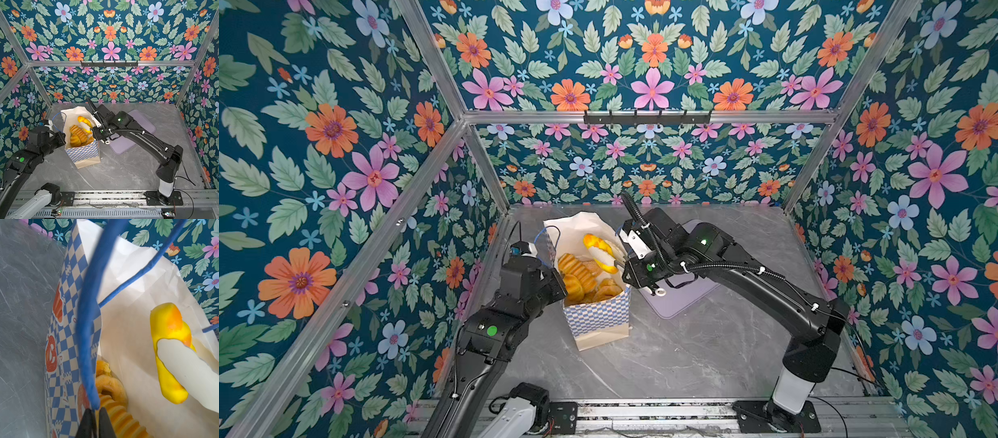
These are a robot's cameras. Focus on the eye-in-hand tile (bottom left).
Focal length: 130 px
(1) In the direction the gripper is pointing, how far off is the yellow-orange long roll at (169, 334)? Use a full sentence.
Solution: The along-axis distance from the fingertips to the yellow-orange long roll at (169, 334) works out to 70 mm.
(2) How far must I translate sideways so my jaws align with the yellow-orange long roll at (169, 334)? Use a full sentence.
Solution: Seen from the wrist camera, the yellow-orange long roll at (169, 334) is offset from the fingertips by 81 mm to the right.
